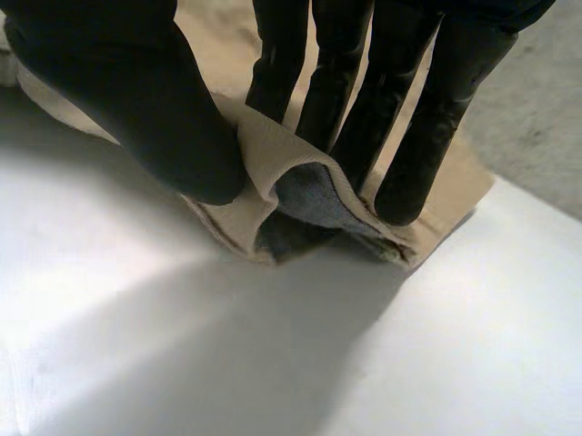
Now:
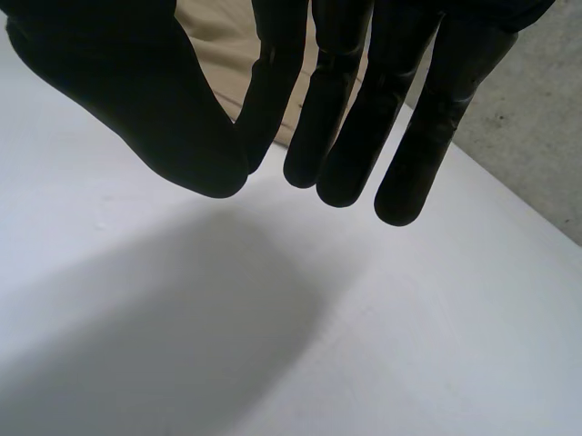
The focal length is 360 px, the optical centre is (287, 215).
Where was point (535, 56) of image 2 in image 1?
[564, 63]
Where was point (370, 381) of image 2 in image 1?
out of view
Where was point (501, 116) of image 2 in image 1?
[536, 132]
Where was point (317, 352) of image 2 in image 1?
out of view
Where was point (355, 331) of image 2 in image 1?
out of view
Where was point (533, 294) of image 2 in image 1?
out of view
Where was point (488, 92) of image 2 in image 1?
[516, 108]
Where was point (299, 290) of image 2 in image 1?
out of view
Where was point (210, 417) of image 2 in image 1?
out of view
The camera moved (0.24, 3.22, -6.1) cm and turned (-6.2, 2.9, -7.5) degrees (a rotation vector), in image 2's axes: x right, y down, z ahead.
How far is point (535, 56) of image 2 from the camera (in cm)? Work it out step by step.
Match in image 1: (564, 63)
Lens distortion: small
Without the rotation = (564, 63) rotated by (6.2, -2.9, 7.5) degrees = (568, 59)
Parallax in x = 568 - 535 = 33 px
Pixels from centre = 568 - 287 = 281 px
Depth = (focal length · move right - pixels from centre · move ahead) / parallax = (360 · 0.24 - 281 · (-6.1)) / 33 = (86.4 - (-1714.1)) / 33 = 1800.5 / 33 = 54.6 cm
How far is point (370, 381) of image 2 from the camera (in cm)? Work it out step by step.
Match in image 1: out of view, so can't triangulate
Depth ≈ 17.1 cm
